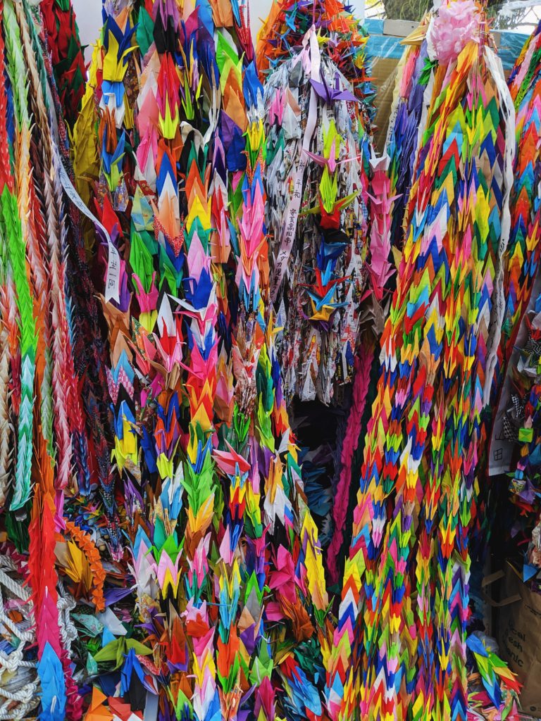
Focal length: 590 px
From the image, estimate how long the paper tag @ (x=299, y=176) really is. I need it in centimeters. A rough figure will do. Answer: At full length, the paper tag @ (x=299, y=176) measures close to 54 centimetres.
